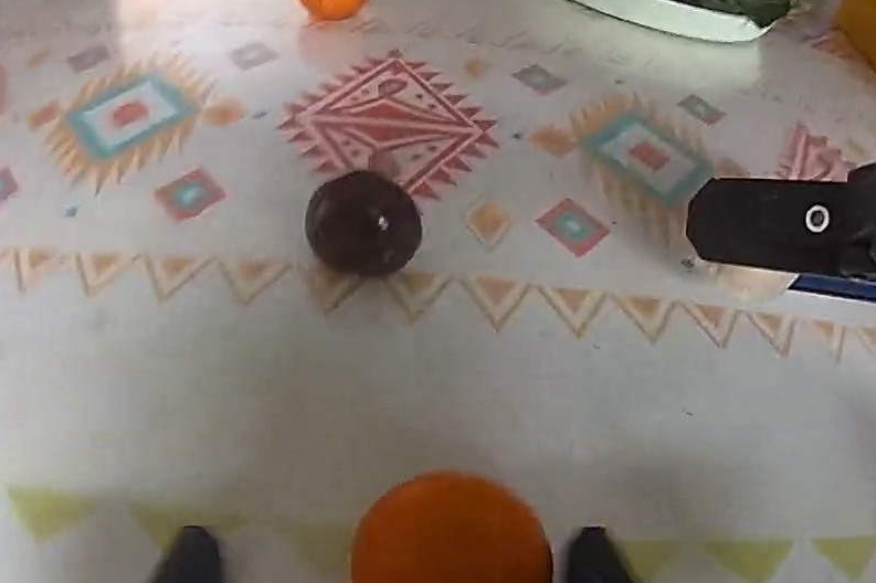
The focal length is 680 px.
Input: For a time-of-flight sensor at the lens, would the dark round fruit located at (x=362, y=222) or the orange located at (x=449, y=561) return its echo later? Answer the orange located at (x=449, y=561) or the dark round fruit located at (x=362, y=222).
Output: the dark round fruit
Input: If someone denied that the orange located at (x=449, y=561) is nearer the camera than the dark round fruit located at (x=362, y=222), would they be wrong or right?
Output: wrong
